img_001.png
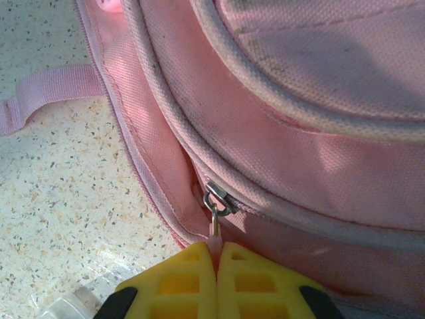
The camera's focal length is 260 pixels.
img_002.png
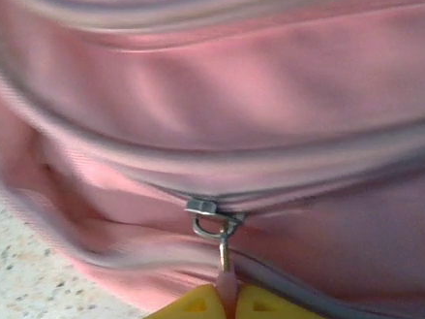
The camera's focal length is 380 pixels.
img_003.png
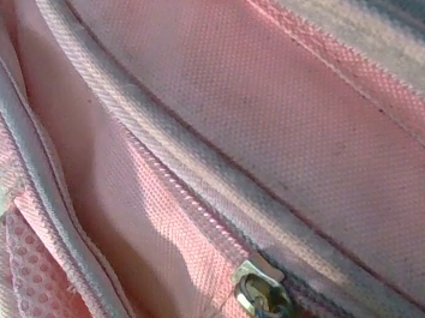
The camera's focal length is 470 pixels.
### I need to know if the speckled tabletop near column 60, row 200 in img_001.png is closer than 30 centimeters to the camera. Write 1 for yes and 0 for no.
1

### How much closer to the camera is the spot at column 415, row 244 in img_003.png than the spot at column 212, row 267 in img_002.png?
2.7 centimeters

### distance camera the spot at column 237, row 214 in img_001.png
9.5 centimeters

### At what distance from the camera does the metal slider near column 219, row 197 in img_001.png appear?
9.1 centimeters

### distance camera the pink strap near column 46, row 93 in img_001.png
17.3 centimeters

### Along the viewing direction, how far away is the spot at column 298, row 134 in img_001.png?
7.8 centimeters

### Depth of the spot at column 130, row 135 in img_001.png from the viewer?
10.2 centimeters

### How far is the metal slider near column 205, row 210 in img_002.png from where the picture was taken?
10.0 centimeters

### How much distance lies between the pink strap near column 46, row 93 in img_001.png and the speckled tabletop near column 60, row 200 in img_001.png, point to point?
7.2 centimeters

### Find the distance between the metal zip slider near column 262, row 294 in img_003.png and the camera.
8.3 centimeters

